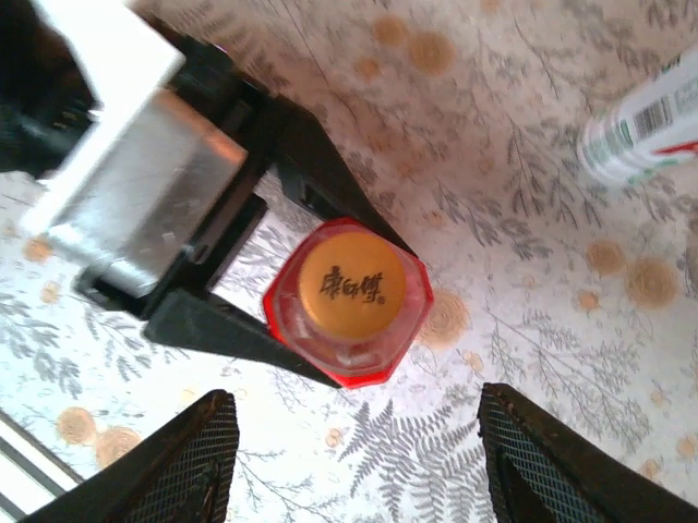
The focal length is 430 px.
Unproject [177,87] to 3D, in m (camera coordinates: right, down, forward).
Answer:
(-0.041, -0.042, 0.098)

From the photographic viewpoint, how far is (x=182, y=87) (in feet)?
0.32

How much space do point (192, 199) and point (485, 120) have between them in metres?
0.31

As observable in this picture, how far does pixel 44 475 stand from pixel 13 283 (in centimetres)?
15.0

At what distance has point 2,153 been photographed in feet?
0.49

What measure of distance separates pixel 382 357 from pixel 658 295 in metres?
0.29

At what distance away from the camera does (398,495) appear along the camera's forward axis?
318 millimetres

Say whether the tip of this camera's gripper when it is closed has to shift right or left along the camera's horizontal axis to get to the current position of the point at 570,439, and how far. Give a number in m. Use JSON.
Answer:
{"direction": "right", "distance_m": 0.032}

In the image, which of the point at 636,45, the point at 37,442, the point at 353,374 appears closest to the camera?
the point at 353,374

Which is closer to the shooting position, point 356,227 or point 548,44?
point 356,227

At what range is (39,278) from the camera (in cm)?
33.6

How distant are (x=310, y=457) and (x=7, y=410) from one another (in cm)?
23.8

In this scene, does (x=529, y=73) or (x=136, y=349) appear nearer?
(x=136, y=349)

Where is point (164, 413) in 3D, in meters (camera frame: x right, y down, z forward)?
(-0.144, 0.114, 0.325)

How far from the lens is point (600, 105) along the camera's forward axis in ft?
1.15

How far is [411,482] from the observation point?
31.9 cm

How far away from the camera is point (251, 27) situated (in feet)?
1.17

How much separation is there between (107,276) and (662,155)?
1.054ft

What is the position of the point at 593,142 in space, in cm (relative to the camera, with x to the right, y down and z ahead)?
(18.2, -9.2, 31.5)

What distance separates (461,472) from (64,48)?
0.34 m

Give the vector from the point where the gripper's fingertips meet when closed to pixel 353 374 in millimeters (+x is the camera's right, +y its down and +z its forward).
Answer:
(-1, 8, 61)

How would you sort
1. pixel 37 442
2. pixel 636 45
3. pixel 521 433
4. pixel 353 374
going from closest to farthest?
pixel 521 433, pixel 353 374, pixel 37 442, pixel 636 45

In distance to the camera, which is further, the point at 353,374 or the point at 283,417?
the point at 283,417

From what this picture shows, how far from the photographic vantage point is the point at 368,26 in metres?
0.36

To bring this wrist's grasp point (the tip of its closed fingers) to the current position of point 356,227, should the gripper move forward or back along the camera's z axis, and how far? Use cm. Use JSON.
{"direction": "forward", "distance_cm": 7.4}

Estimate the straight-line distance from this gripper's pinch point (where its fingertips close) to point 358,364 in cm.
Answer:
6.0

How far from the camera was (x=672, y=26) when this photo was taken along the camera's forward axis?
1.169 feet
